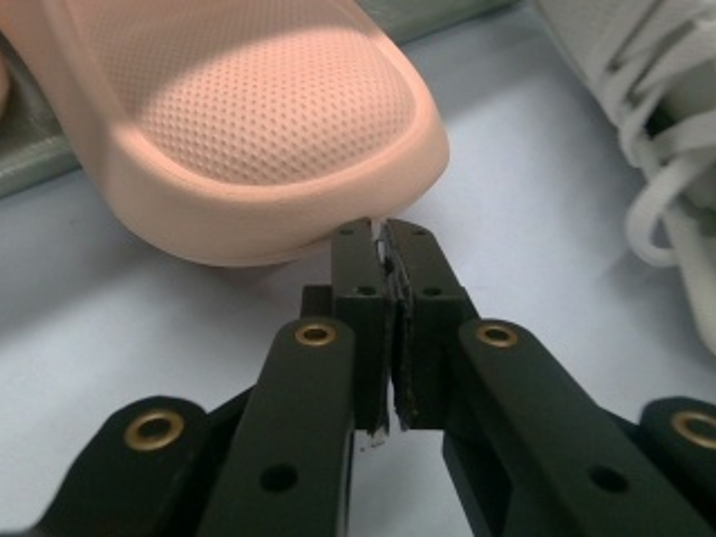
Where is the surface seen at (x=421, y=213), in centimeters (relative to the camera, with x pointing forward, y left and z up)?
(15.9, -2.1, 1.8)

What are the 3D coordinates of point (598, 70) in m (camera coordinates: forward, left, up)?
(0.155, -0.076, 0.063)

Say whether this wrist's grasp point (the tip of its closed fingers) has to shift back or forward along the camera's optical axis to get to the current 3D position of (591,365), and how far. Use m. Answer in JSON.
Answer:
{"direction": "forward", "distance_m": 0.026}

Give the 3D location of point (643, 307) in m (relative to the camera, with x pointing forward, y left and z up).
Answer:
(0.151, -0.088, -0.012)

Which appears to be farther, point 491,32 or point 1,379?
point 491,32

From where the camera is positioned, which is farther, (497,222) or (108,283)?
(497,222)

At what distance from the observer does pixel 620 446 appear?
0.181ft

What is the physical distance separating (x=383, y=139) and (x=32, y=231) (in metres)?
0.103

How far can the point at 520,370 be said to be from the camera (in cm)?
6.9

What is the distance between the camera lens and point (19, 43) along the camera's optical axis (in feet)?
0.468

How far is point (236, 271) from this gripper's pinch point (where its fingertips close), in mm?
50

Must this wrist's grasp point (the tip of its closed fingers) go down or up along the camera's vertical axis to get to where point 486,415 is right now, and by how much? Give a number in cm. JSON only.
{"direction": "down", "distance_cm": 1.7}

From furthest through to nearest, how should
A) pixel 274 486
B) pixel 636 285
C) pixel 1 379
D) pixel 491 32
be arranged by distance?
pixel 491 32, pixel 636 285, pixel 1 379, pixel 274 486

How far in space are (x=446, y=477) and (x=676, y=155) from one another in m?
0.103

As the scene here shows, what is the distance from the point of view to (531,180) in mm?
174

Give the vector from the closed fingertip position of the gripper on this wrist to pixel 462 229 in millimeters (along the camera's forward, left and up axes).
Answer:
(46, -26, 15)

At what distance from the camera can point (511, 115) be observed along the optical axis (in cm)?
19.1

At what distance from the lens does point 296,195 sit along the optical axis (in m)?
0.101

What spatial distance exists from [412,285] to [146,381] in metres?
0.075

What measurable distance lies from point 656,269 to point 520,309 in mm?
53

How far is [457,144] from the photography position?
178 mm

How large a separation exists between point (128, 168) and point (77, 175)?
0.209 ft

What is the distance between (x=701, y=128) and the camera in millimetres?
118

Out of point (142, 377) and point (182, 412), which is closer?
point (182, 412)

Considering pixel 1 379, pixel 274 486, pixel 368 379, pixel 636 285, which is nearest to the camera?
pixel 274 486

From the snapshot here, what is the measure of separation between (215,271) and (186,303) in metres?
0.012

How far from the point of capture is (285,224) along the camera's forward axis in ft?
0.333
